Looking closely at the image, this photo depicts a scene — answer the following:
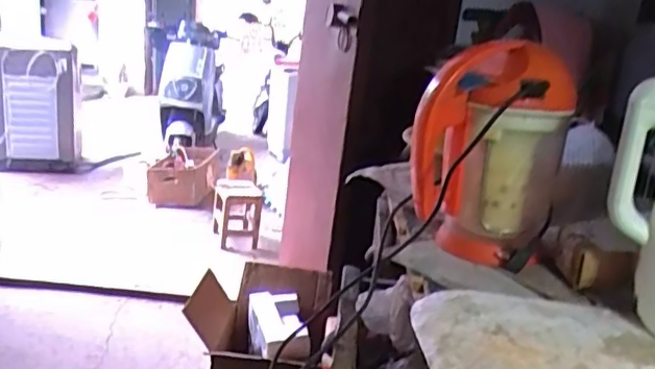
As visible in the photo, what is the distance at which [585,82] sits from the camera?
1471 mm

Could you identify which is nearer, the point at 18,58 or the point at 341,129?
the point at 341,129

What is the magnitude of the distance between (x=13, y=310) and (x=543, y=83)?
5.697ft

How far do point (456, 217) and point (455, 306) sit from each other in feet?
0.790

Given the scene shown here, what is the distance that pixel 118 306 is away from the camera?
2.013 meters

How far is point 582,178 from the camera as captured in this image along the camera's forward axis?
0.970 metres

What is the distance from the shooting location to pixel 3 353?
1724 mm

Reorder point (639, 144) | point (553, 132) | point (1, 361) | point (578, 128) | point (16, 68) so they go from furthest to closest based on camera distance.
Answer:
point (16, 68) > point (1, 361) > point (578, 128) > point (553, 132) > point (639, 144)

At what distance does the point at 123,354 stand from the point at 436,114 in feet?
4.471

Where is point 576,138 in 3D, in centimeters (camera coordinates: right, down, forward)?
(45.9, -8.6, 113.5)

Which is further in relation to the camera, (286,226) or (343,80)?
(286,226)

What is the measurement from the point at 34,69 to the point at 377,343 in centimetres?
239.5

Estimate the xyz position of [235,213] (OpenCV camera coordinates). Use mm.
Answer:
(-418, 130, 2787)

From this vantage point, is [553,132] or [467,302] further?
[553,132]

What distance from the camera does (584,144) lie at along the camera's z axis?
112.6 cm

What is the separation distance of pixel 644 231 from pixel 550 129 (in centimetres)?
19.1

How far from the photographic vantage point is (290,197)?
2.500 meters

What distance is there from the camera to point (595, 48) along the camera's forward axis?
1558 mm

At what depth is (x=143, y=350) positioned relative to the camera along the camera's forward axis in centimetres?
184.1

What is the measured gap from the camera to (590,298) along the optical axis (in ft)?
2.473

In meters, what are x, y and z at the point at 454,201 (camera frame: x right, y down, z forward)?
(0.180, 0.025, 0.876)

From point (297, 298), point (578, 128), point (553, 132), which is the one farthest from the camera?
point (297, 298)

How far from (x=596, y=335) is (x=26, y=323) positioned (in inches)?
67.24
